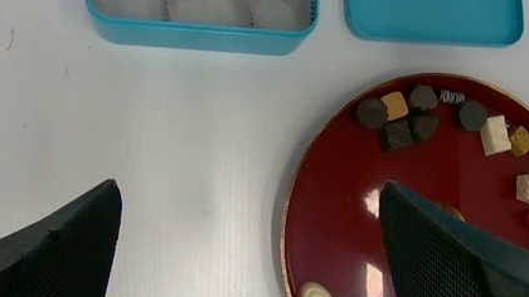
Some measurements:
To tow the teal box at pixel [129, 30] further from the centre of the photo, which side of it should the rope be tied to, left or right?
Left
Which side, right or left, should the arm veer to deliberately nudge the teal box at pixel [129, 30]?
Left
